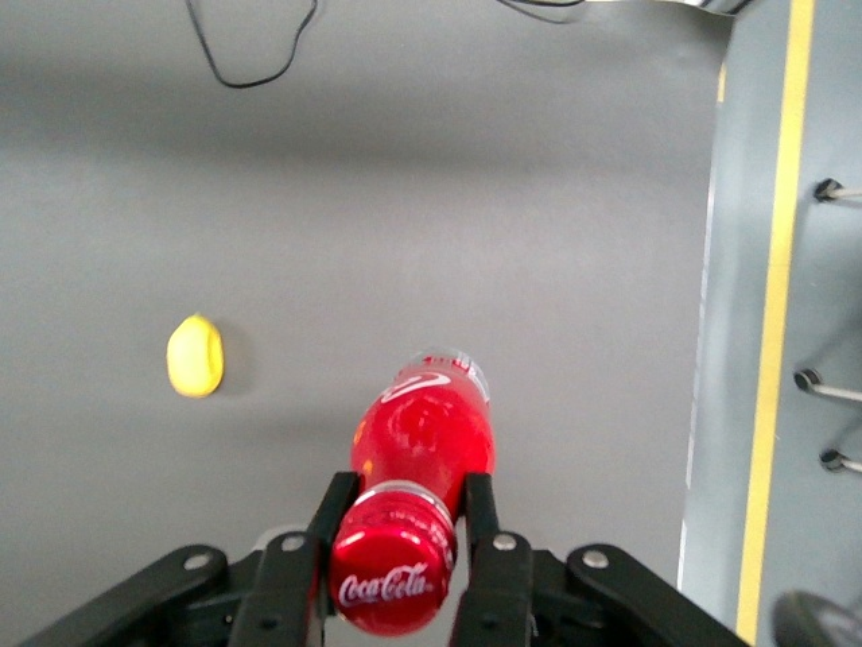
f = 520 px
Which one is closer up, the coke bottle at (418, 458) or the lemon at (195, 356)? the coke bottle
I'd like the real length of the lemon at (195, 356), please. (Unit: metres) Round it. 0.09 metres
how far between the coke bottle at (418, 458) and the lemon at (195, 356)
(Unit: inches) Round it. 19 inches
